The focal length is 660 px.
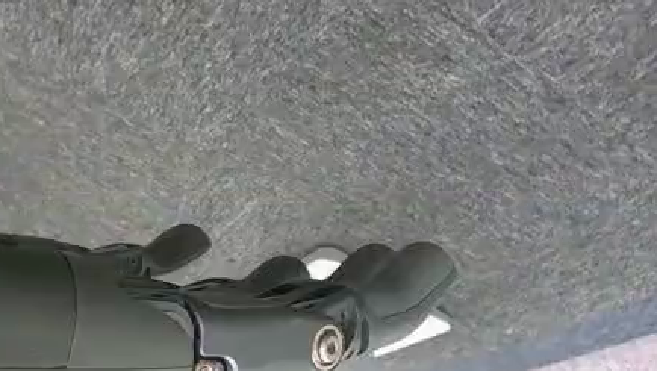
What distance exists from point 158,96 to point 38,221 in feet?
1.931

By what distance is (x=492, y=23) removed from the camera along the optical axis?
0.801 meters

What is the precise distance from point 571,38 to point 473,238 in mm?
419

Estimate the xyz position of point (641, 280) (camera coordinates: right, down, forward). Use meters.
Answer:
(0.500, 0.152, 1.109)

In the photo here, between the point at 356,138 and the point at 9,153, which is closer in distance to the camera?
the point at 356,138

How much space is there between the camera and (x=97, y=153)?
3.817 ft

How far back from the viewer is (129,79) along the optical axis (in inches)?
39.38

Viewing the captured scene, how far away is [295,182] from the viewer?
3.639 feet

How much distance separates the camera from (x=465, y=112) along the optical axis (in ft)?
3.002

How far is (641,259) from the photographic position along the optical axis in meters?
1.070

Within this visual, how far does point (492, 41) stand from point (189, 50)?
16.47 inches

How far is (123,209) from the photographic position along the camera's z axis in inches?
50.93

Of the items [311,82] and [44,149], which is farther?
[44,149]

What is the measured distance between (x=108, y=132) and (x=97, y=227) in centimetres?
33.2

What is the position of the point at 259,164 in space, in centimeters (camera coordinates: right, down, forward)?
(-11.8, -3.6, 109.1)

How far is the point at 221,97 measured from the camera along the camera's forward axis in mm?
990

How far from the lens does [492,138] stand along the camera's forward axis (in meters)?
0.941

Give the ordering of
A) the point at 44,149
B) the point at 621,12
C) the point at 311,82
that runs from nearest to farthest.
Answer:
1. the point at 621,12
2. the point at 311,82
3. the point at 44,149

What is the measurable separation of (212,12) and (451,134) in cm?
37.7

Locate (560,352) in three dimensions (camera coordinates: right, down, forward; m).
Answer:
(0.445, 0.321, 1.330)

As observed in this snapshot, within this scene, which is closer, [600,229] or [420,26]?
[420,26]

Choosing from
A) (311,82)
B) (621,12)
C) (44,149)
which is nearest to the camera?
(621,12)

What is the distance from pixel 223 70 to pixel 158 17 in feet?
0.394
